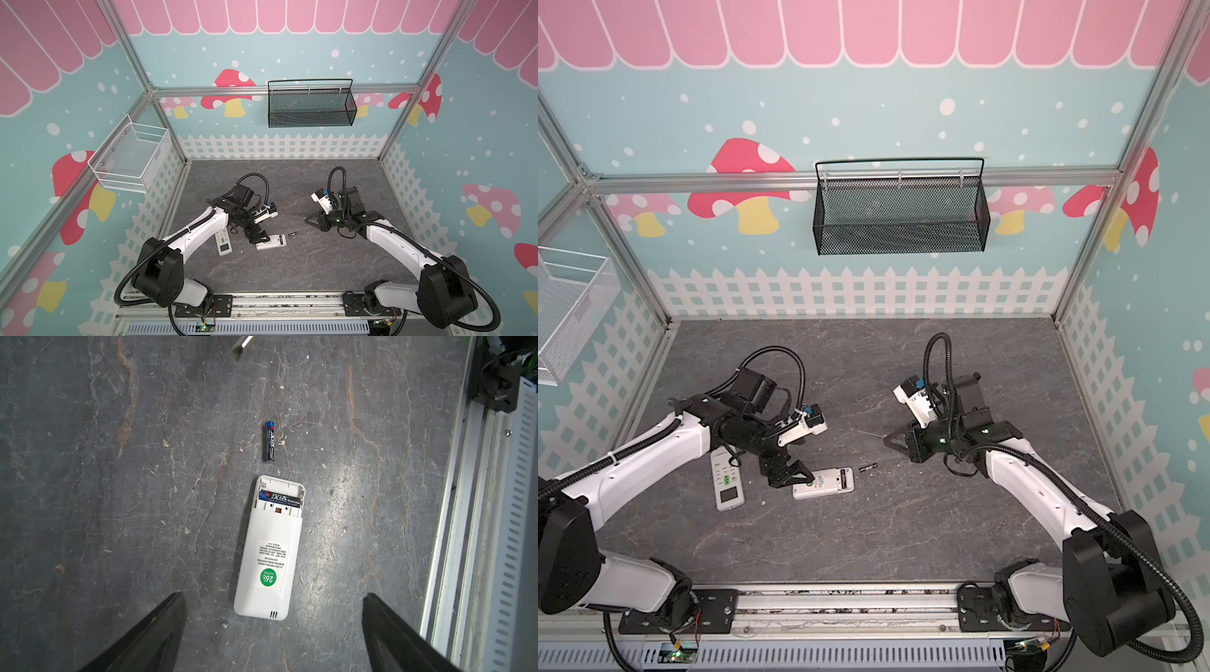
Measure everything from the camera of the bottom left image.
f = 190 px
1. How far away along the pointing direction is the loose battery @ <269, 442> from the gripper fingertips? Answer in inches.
~5.8 inches
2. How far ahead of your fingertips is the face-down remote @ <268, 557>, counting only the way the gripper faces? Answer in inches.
~3.1 inches
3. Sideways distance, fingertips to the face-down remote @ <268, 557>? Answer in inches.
0.1 inches left
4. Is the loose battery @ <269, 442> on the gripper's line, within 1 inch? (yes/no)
no
